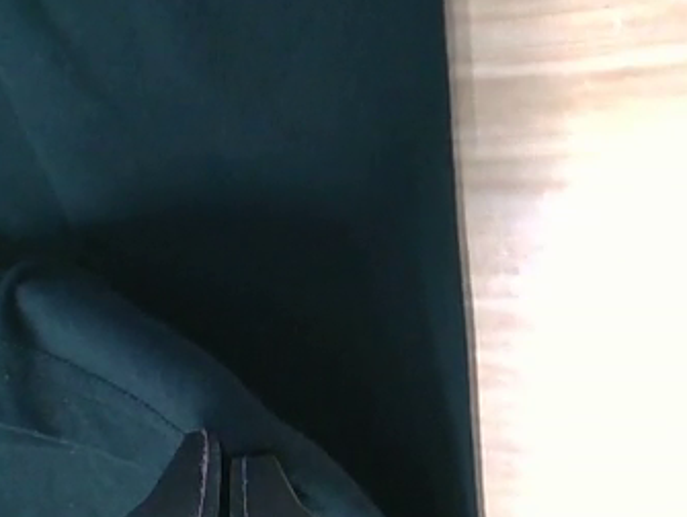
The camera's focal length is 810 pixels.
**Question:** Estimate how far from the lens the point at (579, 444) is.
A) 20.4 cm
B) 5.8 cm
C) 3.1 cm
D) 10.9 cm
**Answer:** A

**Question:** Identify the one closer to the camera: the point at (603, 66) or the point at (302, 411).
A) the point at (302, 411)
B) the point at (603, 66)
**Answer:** B

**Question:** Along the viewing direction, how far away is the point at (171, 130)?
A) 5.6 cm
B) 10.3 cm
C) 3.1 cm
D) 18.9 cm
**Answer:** D

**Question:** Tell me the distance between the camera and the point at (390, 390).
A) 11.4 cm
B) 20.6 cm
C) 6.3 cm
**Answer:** B

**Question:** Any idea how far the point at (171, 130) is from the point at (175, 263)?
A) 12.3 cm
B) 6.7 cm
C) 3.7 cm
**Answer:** C

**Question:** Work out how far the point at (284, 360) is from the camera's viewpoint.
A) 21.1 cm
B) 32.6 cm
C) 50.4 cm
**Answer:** A

